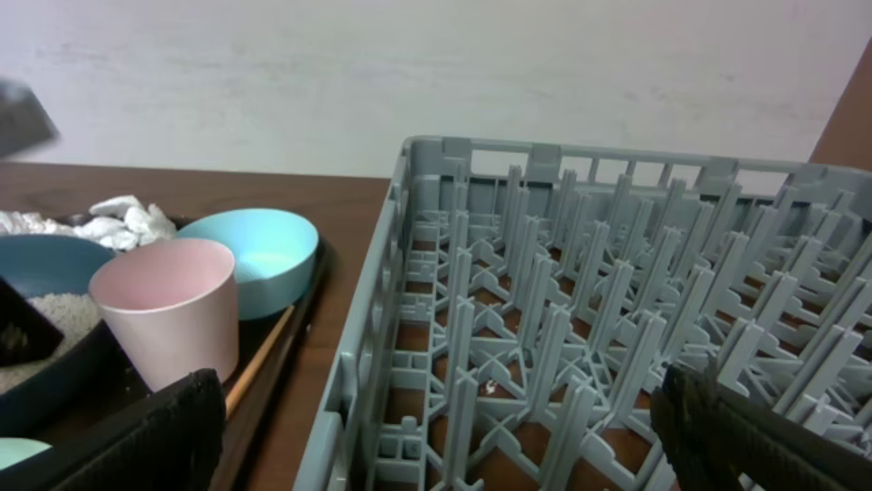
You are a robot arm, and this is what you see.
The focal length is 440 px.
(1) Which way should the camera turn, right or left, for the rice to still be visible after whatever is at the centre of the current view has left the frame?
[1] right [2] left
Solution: [2]
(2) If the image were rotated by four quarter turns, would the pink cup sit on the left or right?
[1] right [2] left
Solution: [2]
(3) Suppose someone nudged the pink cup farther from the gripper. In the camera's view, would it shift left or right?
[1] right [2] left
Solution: [2]
